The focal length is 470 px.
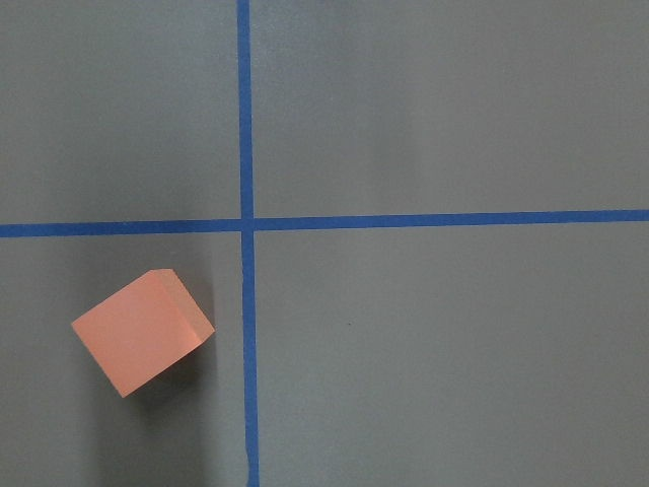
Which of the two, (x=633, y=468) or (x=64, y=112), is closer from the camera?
(x=64, y=112)

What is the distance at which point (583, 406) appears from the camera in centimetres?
39.7

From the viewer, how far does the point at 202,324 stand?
1.132 ft

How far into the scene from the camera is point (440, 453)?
1.264 ft

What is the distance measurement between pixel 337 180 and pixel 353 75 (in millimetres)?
88

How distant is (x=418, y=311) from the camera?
0.39m

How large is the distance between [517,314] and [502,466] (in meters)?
0.13

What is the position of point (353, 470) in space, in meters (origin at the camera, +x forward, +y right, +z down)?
(0.379, 0.023, 0.185)

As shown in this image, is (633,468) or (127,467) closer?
(127,467)

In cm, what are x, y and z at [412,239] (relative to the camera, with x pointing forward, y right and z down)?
(38.9, 7.3, -0.1)

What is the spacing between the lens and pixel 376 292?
385 mm

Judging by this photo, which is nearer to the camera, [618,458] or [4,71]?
[4,71]

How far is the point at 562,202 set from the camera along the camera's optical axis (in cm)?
40.1

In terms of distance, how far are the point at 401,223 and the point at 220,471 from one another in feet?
0.81

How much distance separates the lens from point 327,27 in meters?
0.39

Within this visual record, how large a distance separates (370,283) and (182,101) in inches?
8.34

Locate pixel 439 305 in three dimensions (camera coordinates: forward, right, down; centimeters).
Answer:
(38.9, 9.6, 5.3)

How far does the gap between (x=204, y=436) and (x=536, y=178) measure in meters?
0.35

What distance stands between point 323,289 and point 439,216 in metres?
0.11

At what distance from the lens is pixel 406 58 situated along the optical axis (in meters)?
0.39

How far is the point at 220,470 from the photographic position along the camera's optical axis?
37.0 centimetres
